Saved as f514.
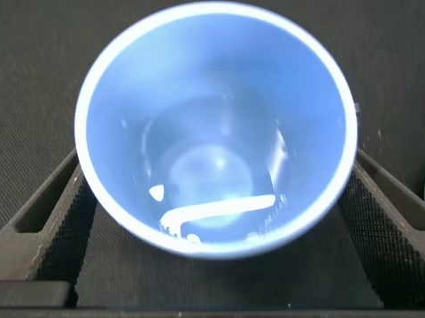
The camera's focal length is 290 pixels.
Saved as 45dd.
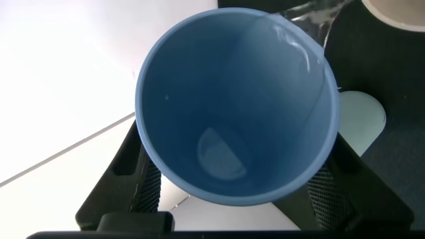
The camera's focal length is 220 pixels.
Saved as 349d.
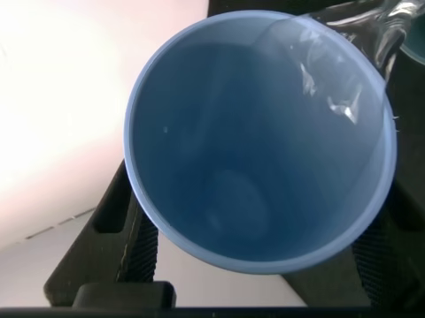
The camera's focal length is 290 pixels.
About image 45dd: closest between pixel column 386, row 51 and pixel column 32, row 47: pixel column 386, row 51
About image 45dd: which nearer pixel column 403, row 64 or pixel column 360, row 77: pixel column 403, row 64
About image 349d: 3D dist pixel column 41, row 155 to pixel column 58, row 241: 17.2 centimetres
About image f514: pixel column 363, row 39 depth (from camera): 21.9 centimetres
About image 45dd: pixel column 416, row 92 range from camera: 20.9 centimetres
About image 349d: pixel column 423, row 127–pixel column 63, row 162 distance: 45.1 centimetres
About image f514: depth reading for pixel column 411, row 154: 18.8 centimetres
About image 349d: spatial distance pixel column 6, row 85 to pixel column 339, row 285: 47.4 centimetres
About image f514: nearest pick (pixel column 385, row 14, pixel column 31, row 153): pixel column 31, row 153
